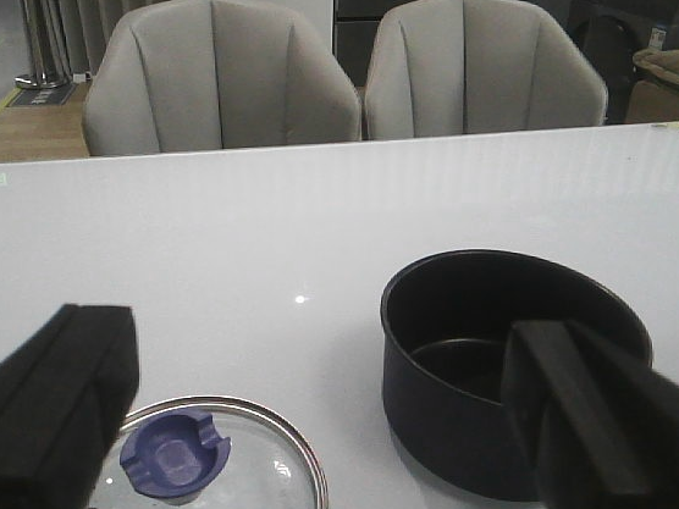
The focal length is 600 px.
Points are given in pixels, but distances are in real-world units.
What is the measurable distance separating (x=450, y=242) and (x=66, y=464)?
0.606 metres

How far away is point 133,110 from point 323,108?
328mm

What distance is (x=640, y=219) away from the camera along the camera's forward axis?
719mm

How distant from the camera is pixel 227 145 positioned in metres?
1.139

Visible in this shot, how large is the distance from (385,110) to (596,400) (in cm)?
104.6

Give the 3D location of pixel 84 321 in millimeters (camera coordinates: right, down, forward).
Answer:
(-42, 11, 100)

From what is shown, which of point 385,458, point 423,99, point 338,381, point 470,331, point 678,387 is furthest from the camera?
point 423,99

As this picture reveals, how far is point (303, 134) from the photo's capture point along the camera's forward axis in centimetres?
110.4

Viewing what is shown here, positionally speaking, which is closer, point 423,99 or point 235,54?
point 235,54

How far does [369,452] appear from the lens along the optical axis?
42.0cm

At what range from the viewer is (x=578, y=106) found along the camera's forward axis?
44.91 inches

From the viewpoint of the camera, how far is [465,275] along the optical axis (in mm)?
485

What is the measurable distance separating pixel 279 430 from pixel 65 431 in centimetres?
36.1

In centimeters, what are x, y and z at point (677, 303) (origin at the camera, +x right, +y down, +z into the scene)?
(31.5, 4.5, 57.9)

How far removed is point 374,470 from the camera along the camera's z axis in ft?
1.339

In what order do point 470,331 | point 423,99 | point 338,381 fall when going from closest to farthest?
1. point 338,381
2. point 470,331
3. point 423,99

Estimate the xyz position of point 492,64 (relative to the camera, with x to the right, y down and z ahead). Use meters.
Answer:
(0.303, -0.377, 1.181)

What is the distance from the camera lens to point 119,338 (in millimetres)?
98

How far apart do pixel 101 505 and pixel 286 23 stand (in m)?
0.910

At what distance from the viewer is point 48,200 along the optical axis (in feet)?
2.363

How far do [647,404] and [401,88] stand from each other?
109.8 cm

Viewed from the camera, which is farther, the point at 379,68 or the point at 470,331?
the point at 379,68

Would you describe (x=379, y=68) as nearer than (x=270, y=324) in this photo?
No
